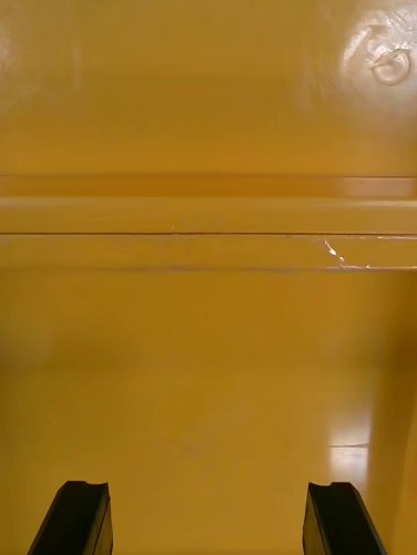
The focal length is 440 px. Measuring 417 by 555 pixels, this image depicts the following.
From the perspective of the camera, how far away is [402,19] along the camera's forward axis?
21.9 centimetres

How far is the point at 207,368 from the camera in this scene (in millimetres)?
272

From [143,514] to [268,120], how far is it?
27.1 cm

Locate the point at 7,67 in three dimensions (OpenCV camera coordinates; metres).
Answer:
(-0.102, -0.107, 0.221)

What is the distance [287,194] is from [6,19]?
164 mm

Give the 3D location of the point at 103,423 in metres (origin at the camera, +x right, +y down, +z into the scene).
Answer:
(-0.068, 0.095, 0.282)

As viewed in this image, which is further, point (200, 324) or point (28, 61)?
point (200, 324)

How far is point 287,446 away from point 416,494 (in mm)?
91

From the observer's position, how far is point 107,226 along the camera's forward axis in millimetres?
182

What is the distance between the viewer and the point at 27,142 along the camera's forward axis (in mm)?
232

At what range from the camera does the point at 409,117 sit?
0.233m

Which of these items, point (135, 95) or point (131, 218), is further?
point (135, 95)

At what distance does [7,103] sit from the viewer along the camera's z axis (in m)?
0.226

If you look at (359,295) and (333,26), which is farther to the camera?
(359,295)

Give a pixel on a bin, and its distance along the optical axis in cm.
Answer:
(221,217), 18.3 cm

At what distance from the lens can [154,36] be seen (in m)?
0.219

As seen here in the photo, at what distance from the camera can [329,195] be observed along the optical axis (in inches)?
7.51

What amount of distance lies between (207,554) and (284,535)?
0.058 m
